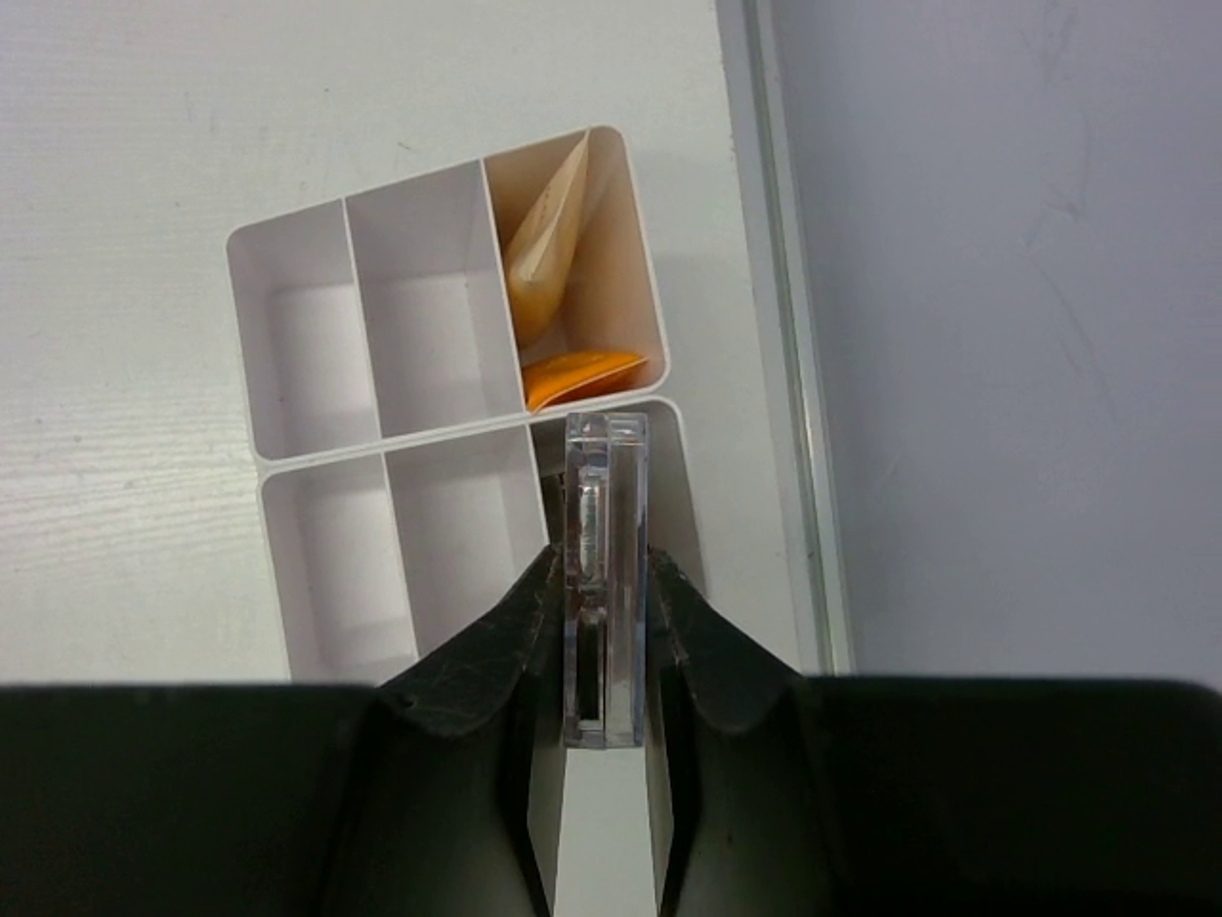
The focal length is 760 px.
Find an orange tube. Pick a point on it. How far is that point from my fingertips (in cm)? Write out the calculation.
Where the fingertips would meet: at (604, 561), depth ~ 14.9 cm
Orange tube: at (583, 375), depth ~ 26.7 cm
Ahead = object depth - fingertip depth = 26.7 - 14.9 = 11.8 cm
Right of the fingertips ~ -0.8 cm
Down from the fingertips ~ -4.9 cm
Distance = sqrt(ahead**2 + right**2 + down**2) = sqrt(11.8**2 + (-0.8)**2 + (-4.9)**2) = 12.8 cm
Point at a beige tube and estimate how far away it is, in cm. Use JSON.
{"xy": [545, 239], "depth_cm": 24.1}
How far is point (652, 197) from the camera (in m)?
0.399
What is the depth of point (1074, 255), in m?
0.296
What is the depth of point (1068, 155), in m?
0.294
